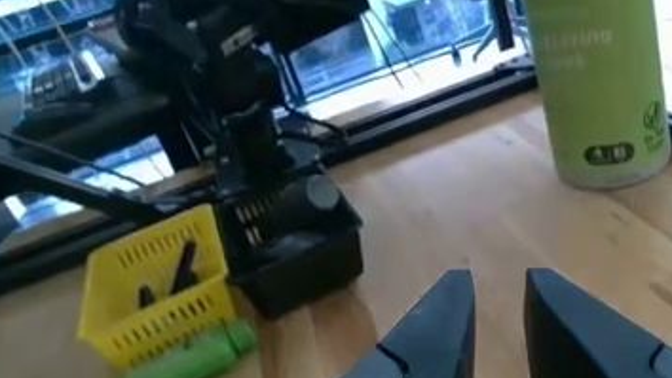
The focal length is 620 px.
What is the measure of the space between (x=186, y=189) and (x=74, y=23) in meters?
3.071

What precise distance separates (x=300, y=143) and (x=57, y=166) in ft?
1.437

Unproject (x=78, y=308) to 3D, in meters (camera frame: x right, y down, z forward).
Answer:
(-0.246, 0.117, 0.655)

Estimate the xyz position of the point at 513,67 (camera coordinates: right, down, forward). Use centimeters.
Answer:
(23.6, -16.2, 78.9)

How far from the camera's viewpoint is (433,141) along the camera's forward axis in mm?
726

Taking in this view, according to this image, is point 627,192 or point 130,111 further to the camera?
point 130,111

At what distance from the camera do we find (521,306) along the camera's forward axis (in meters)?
0.419

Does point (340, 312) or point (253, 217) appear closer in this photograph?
point (340, 312)

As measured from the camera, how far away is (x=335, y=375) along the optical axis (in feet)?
1.414

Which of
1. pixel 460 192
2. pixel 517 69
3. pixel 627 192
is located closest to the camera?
pixel 627 192

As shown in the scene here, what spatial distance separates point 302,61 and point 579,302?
357.3 centimetres

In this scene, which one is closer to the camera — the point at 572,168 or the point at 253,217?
the point at 572,168

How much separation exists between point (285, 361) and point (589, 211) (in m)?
0.270

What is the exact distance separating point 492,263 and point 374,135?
315mm

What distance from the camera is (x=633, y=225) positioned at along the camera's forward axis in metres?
0.450

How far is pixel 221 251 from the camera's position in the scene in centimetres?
51.9

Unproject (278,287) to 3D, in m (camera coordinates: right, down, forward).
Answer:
(-0.042, 0.077, 0.495)

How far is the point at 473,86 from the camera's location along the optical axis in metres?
0.788

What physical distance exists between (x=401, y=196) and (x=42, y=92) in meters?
0.868

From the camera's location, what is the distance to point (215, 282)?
48.6 cm

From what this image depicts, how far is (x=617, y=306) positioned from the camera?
383 mm

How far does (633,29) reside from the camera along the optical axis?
1.439ft

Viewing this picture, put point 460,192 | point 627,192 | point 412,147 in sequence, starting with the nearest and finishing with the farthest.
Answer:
point 627,192, point 460,192, point 412,147
